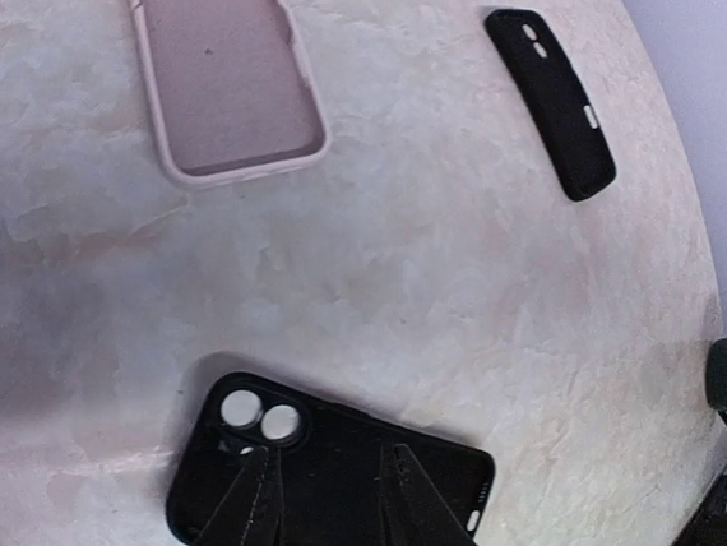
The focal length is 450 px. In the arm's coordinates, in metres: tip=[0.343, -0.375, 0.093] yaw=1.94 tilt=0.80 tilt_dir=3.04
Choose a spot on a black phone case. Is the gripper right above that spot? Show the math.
Black phone case: at (555, 96)
Going straight down, the gripper lands at: (241, 415)
Offset right in the picture ≈ 0.221 m
Offset up in the picture ≈ 0.194 m
Picture right, in the arm's axes = (cos(yaw), sin(yaw)) = (cos(1.94), sin(1.94)) = (-0.361, 0.933)
Picture up, in the arm's axes = (-sin(yaw), cos(yaw)) = (-0.933, -0.361)
Move = offset right · picture right + offset up · picture up = 0.221 · (-0.361, 0.933) + 0.194 · (-0.933, -0.361) = (-0.261, 0.136) m
Target = tip + move = (0.343, -0.375) + (-0.261, 0.136) = (0.082, -0.239) m
Length of the move = √((-0.261)² + 0.136²) = 0.294 m
Lined up (within 0.02 m)? 0.294 ≥ 0.02, so no
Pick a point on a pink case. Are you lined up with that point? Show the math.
Pink case: at (237, 115)
Going straight down, the gripper lands at: (241, 415)
Offset right in the picture ≈ -0.004 m
Offset up in the picture ≈ 0.127 m
Picture right, in the arm's axes = (cos(yaw), sin(yaw)) = (cos(1.94), sin(1.94)) = (-0.361, 0.933)
Picture up, in the arm's axes = (-sin(yaw), cos(yaw)) = (-0.933, -0.361)
Move = offset right · picture right + offset up · picture up = -0.004 · (-0.361, 0.933) + 0.127 · (-0.933, -0.361) = (-0.117, -0.050) m
Target = tip + move = (0.343, -0.375) + (-0.117, -0.050) = (0.226, -0.425) m
Length of the move = √((-0.117)² + (-0.050)²) = 0.127 m
Lined up (within 0.02 m)? 0.127 ≥ 0.02, so no
